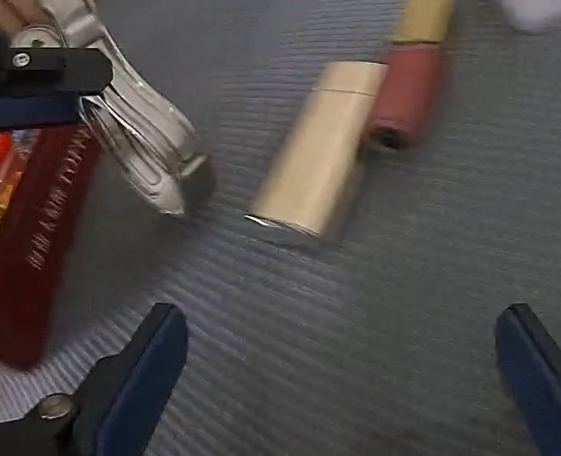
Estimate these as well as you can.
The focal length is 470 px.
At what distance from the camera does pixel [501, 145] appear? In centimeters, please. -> 14.6cm
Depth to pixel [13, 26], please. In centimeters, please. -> 71.5cm
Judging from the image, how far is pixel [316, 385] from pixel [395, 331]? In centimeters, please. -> 3.2cm
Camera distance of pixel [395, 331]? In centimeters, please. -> 13.7cm
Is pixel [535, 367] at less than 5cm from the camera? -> no
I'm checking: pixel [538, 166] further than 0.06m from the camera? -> yes
